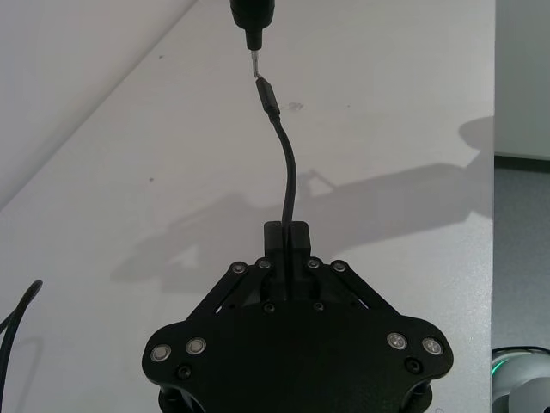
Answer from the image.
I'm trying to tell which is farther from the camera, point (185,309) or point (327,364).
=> Point (185,309)
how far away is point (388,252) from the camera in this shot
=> 28.0 centimetres
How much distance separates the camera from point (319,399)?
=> 9.4 centimetres
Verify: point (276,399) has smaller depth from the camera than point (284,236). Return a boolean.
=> True
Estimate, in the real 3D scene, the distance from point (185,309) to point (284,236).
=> 16.4 centimetres
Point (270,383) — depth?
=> 9.8 centimetres
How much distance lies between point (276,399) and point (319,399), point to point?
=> 1.2 centimetres
